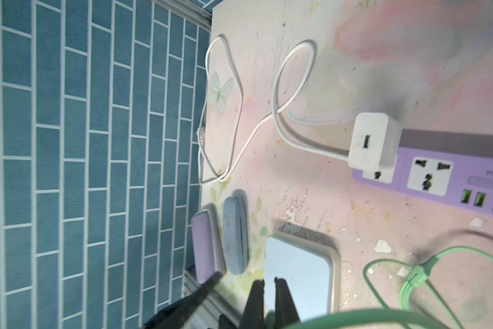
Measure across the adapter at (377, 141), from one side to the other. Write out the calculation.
Physical size ≈ 5.4 cm
Edge pixels: (352, 137), (398, 146)
Apparent size = √((398 - 352)² + (146 - 137)²) = 47 px
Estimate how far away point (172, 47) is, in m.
0.578
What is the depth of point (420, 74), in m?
0.253
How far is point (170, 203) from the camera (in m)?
0.621
